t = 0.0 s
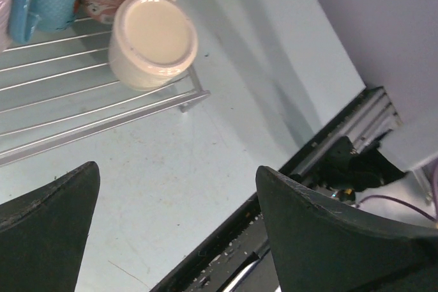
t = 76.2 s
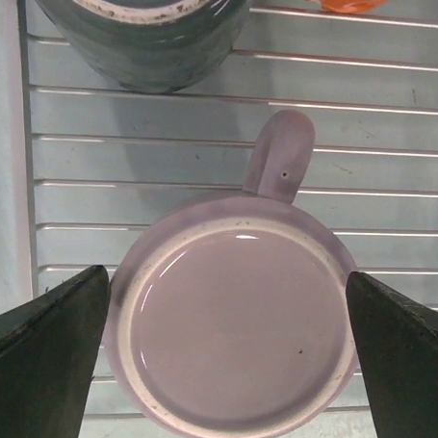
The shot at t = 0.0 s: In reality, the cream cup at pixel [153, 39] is 0.113 meters wide.
